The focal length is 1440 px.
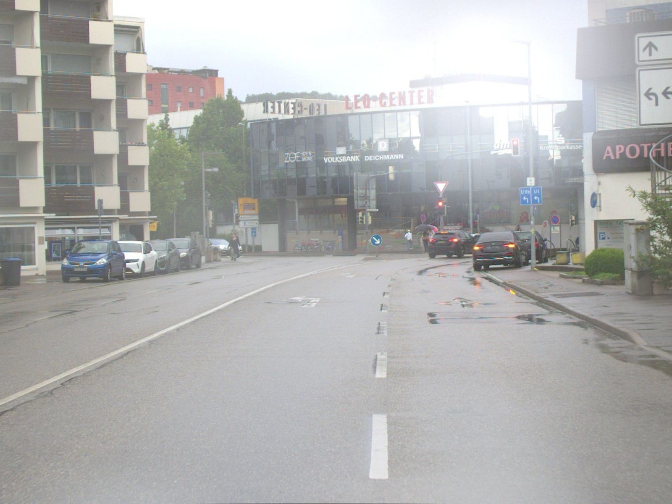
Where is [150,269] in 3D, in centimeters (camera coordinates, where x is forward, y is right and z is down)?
(5649, -727, 68)

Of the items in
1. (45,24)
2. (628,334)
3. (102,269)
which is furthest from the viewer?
(45,24)

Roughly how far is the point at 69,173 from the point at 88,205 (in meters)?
2.60

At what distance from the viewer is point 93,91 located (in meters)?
72.1

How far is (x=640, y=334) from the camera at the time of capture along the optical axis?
63.9ft

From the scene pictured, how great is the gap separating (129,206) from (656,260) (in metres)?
47.9

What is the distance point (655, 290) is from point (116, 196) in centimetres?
4751

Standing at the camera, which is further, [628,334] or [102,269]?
[102,269]

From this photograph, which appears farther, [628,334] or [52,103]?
[52,103]

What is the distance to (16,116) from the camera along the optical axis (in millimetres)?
59871

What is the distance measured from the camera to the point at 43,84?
61544 mm

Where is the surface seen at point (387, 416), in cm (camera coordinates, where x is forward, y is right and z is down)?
(1199, 43, 136)

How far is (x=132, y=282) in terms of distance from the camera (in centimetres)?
5138

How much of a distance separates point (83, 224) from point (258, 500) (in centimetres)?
6497

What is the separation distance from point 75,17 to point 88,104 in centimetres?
440

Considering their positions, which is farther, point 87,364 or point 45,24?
point 45,24

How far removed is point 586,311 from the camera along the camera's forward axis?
2480 cm

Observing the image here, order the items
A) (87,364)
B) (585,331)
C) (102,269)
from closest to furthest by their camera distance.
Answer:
(87,364), (585,331), (102,269)

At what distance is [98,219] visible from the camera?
237 ft

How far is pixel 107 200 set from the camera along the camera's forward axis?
72257 mm

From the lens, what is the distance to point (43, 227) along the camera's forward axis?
61.3 meters

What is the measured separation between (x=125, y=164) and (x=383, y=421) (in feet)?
208

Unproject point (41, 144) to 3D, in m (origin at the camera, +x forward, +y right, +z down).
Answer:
(61.95, -12.71, -4.63)
